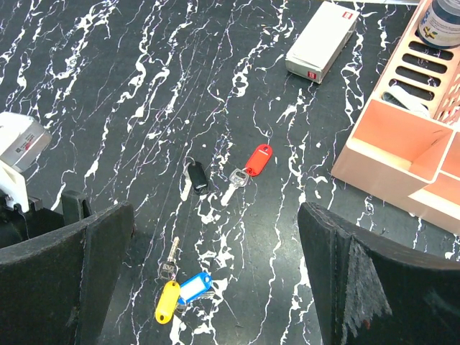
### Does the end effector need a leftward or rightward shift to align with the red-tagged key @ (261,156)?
right

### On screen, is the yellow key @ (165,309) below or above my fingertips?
Below

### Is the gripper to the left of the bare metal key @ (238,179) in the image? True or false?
True

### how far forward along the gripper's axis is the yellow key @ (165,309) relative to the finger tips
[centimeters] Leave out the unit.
0.7

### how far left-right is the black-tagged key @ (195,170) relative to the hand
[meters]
left: 0.036

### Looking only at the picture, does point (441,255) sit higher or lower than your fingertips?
Lower

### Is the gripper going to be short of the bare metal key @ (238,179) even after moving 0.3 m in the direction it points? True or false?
False

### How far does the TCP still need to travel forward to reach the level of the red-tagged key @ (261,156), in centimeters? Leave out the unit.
17.6

